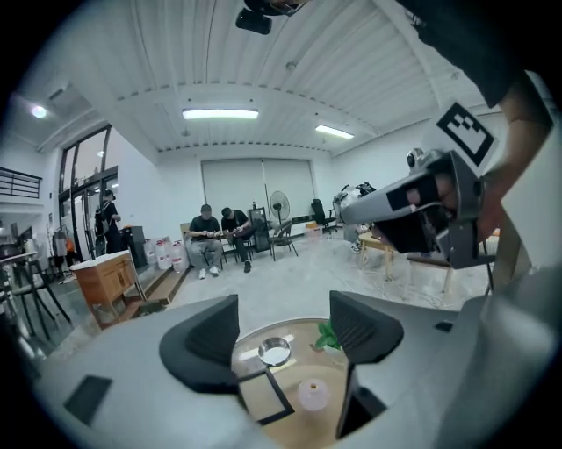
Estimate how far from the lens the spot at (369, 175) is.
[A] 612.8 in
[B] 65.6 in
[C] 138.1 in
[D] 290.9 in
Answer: C
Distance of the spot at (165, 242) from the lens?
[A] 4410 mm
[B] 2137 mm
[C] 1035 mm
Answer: B
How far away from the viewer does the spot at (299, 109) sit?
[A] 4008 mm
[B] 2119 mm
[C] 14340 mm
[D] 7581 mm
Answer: B
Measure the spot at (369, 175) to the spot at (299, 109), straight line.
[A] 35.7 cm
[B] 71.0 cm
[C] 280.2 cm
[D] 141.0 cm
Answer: C
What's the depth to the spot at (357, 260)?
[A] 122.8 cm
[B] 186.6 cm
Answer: B
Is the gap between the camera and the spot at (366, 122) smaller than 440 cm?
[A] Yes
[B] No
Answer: A
